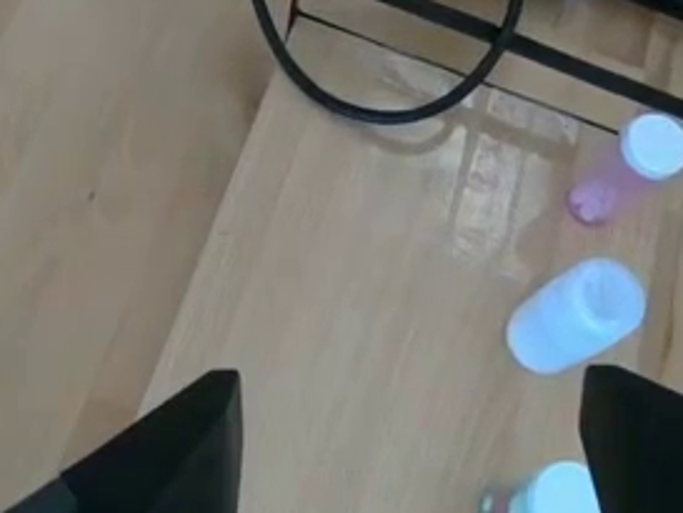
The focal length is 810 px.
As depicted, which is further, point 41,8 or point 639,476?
point 41,8

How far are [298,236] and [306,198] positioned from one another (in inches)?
0.72

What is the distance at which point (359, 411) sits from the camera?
12.97 inches

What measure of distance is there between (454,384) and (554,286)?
5.9cm

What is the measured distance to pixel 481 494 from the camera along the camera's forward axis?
0.326 meters

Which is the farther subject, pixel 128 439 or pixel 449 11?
pixel 449 11

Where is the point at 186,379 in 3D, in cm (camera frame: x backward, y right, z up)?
(-32.2, -6.2, -4.9)

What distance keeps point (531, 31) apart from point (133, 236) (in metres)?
0.325

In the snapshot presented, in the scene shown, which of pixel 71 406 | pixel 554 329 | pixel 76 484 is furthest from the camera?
pixel 71 406

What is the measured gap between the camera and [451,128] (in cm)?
38.5

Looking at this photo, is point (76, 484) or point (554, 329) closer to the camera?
point (76, 484)

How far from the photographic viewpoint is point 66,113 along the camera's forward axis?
513 mm

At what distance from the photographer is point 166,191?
0.505m

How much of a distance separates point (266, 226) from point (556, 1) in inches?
14.68

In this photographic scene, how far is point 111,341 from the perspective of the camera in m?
0.467

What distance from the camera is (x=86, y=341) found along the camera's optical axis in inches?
18.27

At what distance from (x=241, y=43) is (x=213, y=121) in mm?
64

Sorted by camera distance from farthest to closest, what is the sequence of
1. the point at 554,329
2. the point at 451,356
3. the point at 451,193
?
the point at 451,193 → the point at 451,356 → the point at 554,329

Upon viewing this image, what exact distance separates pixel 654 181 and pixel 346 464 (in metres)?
0.168

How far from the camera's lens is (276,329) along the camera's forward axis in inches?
13.21

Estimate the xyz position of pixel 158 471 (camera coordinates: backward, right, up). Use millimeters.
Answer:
(-76, -17, -20)

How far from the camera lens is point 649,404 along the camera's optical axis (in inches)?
3.65

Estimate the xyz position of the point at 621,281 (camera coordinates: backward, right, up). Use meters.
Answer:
(-0.300, 0.103, -0.009)
